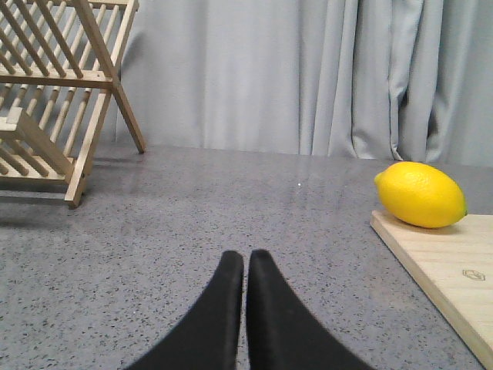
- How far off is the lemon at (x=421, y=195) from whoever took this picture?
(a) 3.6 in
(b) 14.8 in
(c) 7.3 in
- (b) 14.8 in
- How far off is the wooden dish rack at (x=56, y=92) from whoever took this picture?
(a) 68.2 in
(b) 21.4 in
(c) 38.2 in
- (b) 21.4 in
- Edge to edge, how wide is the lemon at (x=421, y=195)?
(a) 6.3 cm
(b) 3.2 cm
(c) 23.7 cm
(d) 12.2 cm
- (a) 6.3 cm
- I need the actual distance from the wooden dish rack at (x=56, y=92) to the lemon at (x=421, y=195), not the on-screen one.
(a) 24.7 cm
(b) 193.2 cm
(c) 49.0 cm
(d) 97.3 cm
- (c) 49.0 cm
